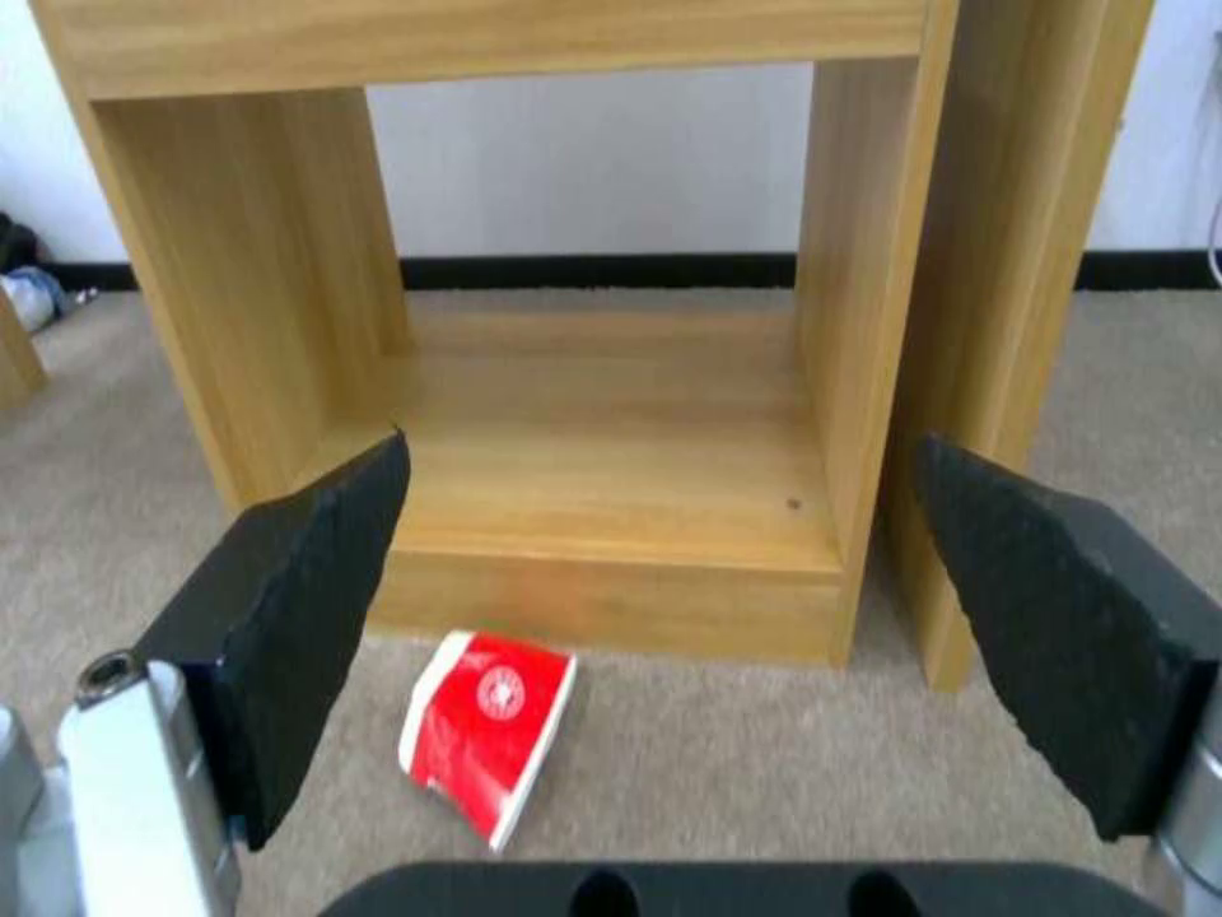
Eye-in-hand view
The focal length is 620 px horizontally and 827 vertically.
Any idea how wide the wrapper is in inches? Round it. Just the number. 5
